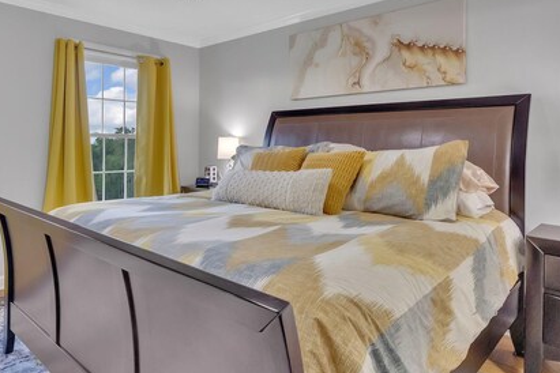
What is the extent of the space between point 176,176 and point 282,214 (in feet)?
7.48

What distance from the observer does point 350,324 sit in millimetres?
990

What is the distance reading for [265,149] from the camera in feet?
9.33

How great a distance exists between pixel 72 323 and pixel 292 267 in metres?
0.99

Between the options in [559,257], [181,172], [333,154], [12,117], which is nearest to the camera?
[559,257]

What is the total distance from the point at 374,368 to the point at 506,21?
96.0 inches

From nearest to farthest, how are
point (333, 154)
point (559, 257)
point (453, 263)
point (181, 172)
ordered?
point (453, 263)
point (559, 257)
point (333, 154)
point (181, 172)

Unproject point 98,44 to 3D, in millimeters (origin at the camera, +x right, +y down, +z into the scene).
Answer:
(-1644, -1290, 3507)

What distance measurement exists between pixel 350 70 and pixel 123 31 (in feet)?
7.13

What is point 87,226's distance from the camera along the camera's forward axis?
5.94ft

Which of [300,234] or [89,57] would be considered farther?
[89,57]

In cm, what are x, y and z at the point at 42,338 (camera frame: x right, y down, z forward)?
(-104, 66, 175)

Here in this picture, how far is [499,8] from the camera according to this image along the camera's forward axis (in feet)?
8.54

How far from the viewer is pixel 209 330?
976 millimetres

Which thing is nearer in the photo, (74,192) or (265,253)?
(265,253)

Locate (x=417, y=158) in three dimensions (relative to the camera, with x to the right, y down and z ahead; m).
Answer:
(0.73, -0.16, 2.26)

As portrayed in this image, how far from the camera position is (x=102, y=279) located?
1340 millimetres

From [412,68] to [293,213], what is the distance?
1.51m

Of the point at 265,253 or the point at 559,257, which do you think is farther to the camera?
the point at 559,257

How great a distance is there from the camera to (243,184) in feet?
7.97

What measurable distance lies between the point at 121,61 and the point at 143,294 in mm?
3192

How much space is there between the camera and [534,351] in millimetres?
2081

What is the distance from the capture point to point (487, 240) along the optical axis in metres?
1.92
